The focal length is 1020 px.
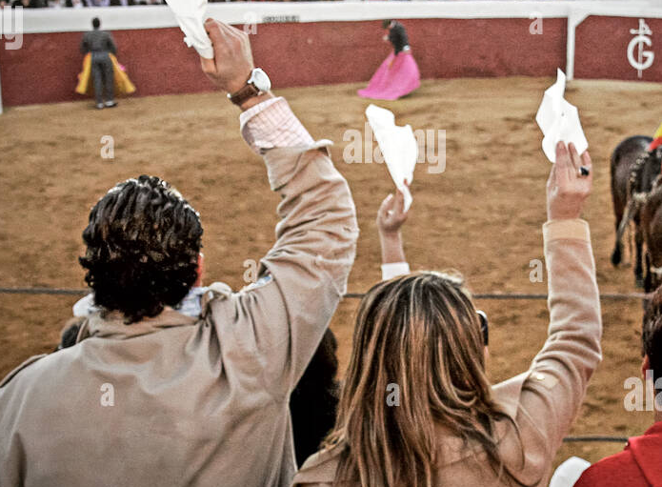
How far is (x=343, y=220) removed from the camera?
185 cm

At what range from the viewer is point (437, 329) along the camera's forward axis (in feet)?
4.99

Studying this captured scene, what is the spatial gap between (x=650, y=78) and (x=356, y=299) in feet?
35.5

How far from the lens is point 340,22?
1649 centimetres

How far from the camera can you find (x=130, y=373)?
1.67m

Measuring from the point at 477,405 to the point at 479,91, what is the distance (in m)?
14.5

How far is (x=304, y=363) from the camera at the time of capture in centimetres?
176

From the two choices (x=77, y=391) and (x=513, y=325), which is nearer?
(x=77, y=391)

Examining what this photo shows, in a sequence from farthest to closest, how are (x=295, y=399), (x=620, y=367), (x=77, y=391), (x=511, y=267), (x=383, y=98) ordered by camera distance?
(x=383, y=98), (x=511, y=267), (x=620, y=367), (x=295, y=399), (x=77, y=391)

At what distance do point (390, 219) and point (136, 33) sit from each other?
47.0 ft

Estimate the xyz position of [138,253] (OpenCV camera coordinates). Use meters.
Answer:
(-0.31, 0.01, 1.67)

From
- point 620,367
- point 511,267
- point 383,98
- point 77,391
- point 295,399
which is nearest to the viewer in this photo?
point 77,391

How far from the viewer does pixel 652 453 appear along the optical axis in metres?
1.59

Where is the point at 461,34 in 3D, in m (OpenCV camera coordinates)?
(2.16, -3.45, 16.73)

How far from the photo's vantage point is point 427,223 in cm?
863

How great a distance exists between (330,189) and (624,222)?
5.84 metres

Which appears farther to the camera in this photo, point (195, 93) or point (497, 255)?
point (195, 93)

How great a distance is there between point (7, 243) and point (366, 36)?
31.0 feet

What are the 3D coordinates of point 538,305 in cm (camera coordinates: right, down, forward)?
(135, 40, 664)

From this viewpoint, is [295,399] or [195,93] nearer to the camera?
[295,399]

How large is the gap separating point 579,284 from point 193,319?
67 cm

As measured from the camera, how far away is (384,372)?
5.05ft

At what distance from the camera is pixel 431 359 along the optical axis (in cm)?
152
